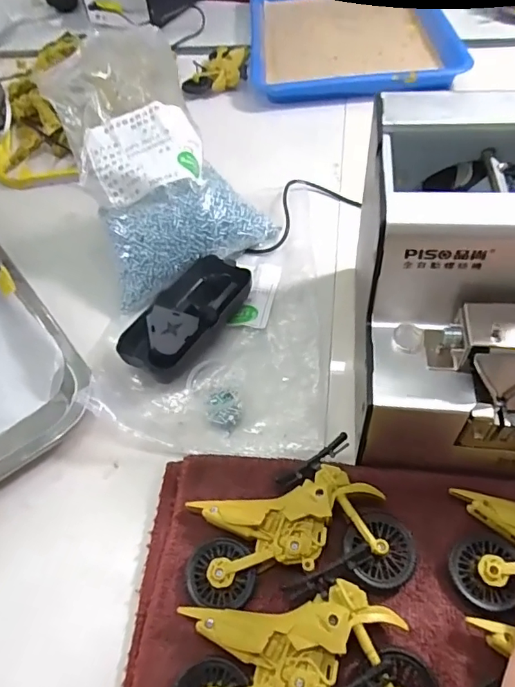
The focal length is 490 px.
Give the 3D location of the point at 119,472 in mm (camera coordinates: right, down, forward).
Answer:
(-88, 82, 312)

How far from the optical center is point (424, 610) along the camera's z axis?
25.0cm

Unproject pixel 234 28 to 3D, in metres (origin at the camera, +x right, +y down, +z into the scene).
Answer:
(-0.034, -0.458, 0.714)

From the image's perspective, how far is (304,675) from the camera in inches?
8.84

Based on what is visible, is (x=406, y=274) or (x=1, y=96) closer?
(x=406, y=274)

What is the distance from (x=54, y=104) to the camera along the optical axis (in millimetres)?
391

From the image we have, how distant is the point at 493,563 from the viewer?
24.7cm

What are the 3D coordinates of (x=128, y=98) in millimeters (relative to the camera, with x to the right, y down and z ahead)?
(-115, -218, 435)

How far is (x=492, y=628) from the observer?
0.759 feet

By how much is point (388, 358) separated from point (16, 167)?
45.9 centimetres

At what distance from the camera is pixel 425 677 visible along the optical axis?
225 mm

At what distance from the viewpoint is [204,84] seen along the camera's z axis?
0.596m

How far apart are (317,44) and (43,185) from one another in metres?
0.404

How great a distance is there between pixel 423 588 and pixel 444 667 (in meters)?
0.034

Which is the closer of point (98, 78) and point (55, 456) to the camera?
point (55, 456)

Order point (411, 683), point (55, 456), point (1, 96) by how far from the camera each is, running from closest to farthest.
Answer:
point (411, 683) < point (55, 456) < point (1, 96)

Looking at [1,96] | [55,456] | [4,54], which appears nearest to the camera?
[55,456]

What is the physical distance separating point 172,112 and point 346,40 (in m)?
0.386

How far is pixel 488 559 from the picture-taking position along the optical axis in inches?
9.80

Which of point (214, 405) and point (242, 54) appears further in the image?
point (242, 54)

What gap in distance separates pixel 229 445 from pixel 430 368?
0.454 ft

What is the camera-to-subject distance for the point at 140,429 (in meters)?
0.330

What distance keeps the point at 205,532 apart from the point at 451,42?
1.985ft
